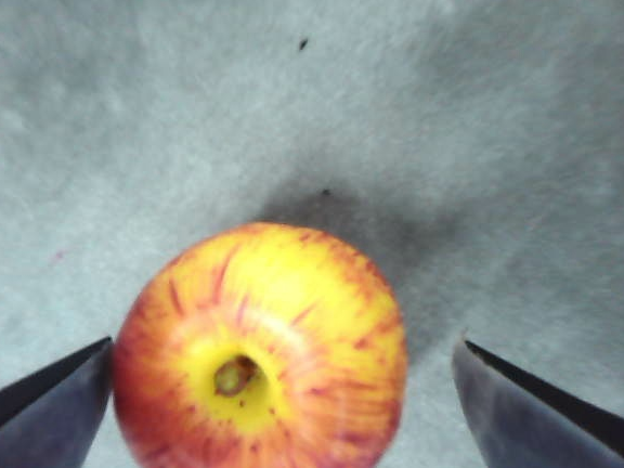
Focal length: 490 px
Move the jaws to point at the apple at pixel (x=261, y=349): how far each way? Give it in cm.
Left 0.6 cm, then up 2.0 cm
